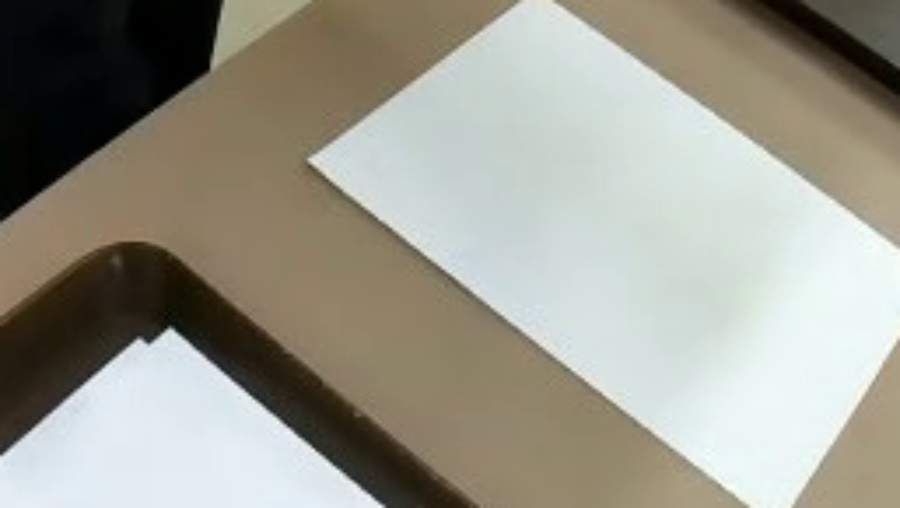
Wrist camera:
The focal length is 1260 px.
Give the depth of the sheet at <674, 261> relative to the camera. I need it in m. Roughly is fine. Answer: That's 0.66 m.
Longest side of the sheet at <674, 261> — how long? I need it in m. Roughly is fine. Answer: Roughly 0.29 m.
